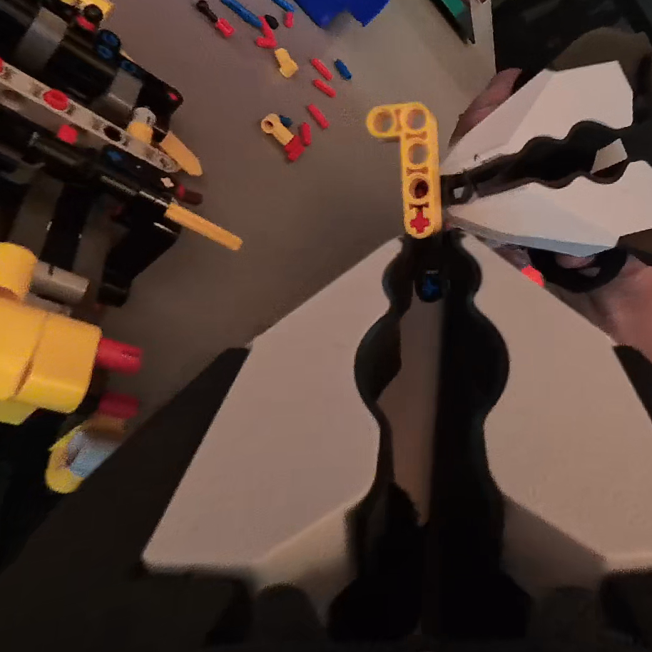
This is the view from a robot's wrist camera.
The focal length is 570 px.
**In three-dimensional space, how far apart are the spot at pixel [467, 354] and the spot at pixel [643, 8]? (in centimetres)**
About 121.1 centimeters

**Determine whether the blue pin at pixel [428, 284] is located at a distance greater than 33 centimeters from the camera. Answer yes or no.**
No

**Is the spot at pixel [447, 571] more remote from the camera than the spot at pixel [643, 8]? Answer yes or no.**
No

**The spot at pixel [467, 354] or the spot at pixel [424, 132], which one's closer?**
The spot at pixel [424, 132]

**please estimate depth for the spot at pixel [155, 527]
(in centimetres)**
About 7.4 centimeters

